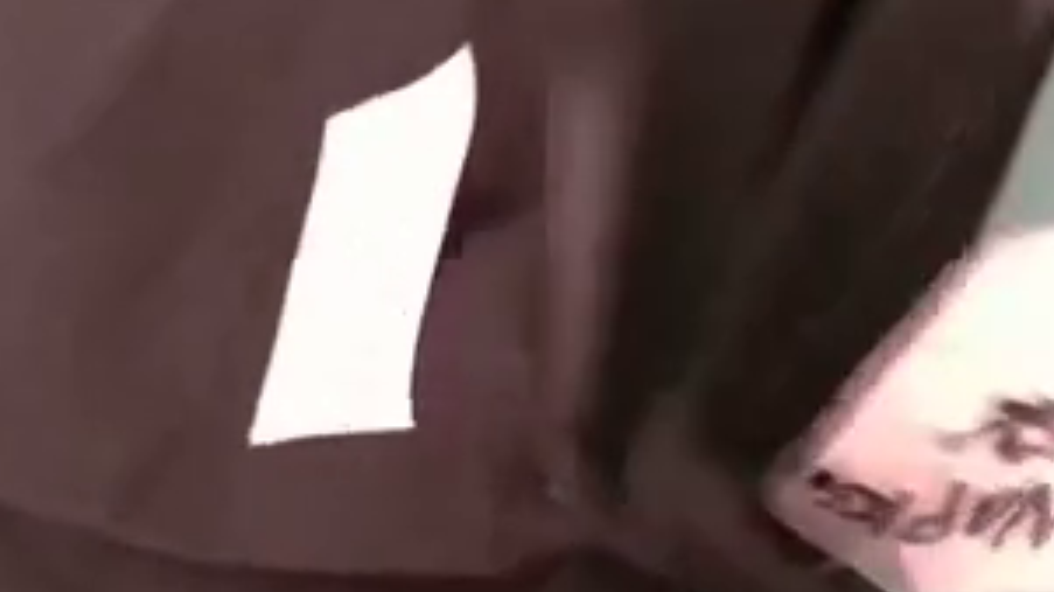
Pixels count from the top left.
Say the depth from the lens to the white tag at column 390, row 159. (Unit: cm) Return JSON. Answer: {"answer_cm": 15.1}
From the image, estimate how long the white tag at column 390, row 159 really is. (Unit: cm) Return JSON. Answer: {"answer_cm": 4.8}
